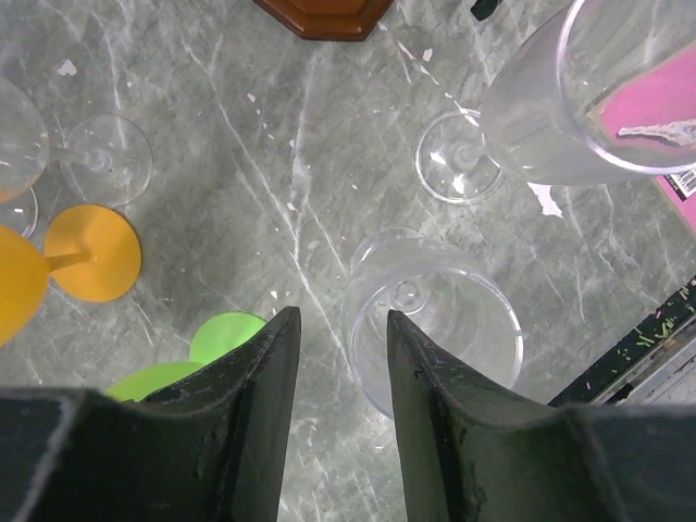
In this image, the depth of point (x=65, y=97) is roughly 30.8cm.
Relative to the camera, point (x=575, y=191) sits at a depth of 30.9cm.
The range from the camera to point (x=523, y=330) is 32.5cm.
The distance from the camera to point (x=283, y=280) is 32.2cm.
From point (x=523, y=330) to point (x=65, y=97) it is 38.3cm.
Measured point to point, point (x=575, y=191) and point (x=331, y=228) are 18.1cm apart.
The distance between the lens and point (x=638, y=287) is 31.7cm.
